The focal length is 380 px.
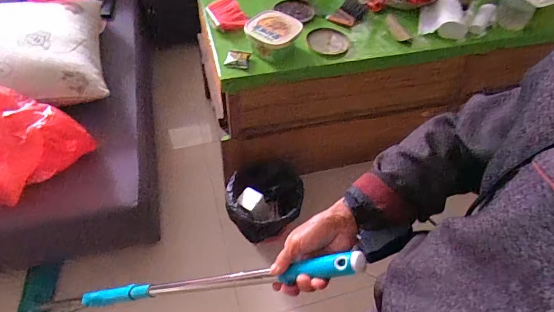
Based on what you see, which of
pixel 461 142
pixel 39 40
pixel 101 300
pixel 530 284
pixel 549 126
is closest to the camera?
pixel 530 284

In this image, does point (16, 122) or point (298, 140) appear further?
point (298, 140)

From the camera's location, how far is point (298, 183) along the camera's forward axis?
1377 millimetres

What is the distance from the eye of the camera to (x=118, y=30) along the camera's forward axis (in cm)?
157.4

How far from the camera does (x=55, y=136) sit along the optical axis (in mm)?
1043

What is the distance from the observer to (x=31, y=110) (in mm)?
1052

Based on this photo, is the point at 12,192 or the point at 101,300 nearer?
the point at 101,300

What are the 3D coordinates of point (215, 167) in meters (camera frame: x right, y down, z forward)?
(-0.329, 0.062, 2.016)

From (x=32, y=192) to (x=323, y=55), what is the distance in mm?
922

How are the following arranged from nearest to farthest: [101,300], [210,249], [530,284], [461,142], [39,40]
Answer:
1. [530,284]
2. [461,142]
3. [101,300]
4. [39,40]
5. [210,249]

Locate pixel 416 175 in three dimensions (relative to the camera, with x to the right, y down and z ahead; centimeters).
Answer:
(17.2, 2.4, 46.7)

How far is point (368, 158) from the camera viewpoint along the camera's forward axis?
160.3 cm

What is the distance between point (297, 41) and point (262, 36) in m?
0.117

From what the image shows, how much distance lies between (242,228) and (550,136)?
3.455 ft

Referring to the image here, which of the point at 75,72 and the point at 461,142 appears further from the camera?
the point at 75,72

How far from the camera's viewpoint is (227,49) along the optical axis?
1123 millimetres

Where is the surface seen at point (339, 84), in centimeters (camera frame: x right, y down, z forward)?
(20.5, -23.2, 122.7)

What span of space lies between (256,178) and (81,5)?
34.35 inches

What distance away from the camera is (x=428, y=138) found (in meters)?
0.480

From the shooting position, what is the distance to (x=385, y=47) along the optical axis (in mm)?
1186

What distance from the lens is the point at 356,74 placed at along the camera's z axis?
3.957ft

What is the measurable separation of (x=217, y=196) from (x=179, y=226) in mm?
258

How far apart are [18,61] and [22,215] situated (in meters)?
0.453
